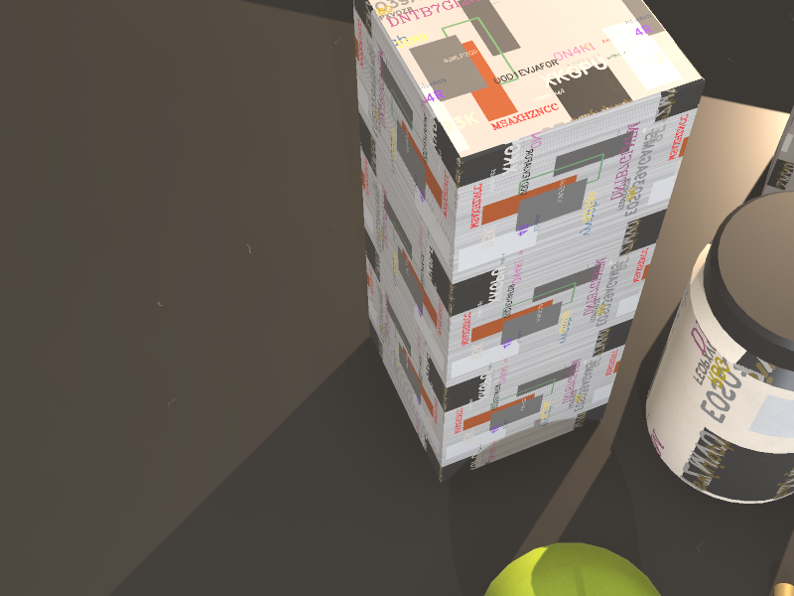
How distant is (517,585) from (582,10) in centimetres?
18.1

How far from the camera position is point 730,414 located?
391 millimetres

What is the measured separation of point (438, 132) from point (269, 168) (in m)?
0.25

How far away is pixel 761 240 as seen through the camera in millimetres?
374

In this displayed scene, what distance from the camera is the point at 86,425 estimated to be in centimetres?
46.5

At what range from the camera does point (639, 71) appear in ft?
1.00

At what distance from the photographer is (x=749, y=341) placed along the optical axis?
36.2 centimetres

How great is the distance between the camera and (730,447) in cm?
40.7

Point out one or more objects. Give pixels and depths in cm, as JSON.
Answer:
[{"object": "box", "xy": [512, 206], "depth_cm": 31.4}]

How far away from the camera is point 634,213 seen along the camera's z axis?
1.128ft

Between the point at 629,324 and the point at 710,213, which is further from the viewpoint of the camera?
the point at 710,213

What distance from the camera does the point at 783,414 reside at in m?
0.38

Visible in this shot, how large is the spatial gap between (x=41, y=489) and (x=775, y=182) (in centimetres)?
33.4

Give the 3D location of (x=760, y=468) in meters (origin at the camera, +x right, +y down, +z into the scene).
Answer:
(0.130, 0.061, 0.412)

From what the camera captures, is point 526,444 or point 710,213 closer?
point 526,444

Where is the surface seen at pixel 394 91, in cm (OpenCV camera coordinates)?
(-0.1, -5.8, 32.4)

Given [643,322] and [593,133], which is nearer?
[593,133]

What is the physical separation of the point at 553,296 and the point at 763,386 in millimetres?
74
